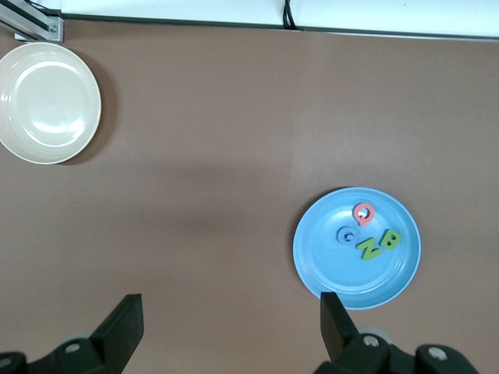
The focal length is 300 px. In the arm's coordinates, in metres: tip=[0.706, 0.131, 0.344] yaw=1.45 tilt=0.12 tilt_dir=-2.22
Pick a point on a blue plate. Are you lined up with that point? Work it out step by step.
Blue plate: at (369, 276)
Going straight down, the gripper lands at: (264, 212)
Gap right in the picture: about 0.173 m
Gap up in the picture: about -0.107 m
Picture right, in the arm's axes = (cos(yaw), sin(yaw)) = (cos(1.45), sin(1.45)) = (0.121, 0.993)
Picture up, in the arm's axes = (-sin(yaw), cos(yaw)) = (-0.993, 0.121)
Move = gap right * picture right + gap up * picture up = 0.173 * (0.121, 0.993) + (-0.107) * (-0.993, 0.121) = (0.127, 0.159) m
Goal = tip + move = (0.706, 0.131) + (0.127, 0.159) = (0.833, 0.290) m
Length of the move = sqrt(0.127^2 + 0.159^2) = 0.203 m
Lined up (within 0.02 m)? 0.203 >= 0.02, so no
